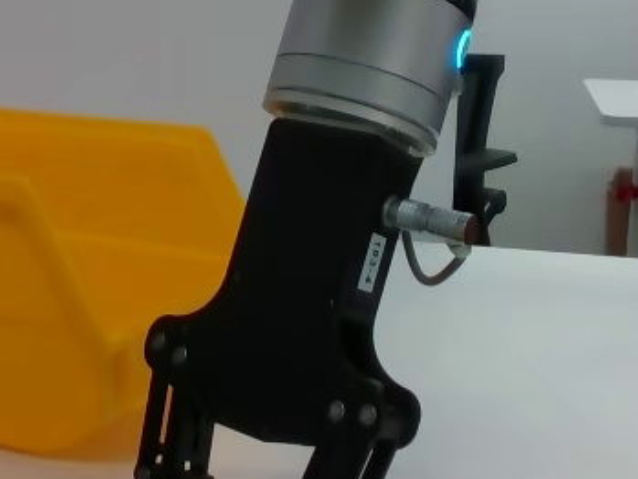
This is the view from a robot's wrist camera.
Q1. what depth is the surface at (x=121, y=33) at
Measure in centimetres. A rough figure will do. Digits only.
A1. 84

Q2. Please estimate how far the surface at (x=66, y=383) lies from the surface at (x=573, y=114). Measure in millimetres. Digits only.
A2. 2575

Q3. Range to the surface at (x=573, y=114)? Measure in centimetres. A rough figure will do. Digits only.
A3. 287

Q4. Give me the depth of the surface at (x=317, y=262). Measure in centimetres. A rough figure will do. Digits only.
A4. 30

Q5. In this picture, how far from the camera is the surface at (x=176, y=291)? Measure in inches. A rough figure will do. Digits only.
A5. 21

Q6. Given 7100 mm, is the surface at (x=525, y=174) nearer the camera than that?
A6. yes

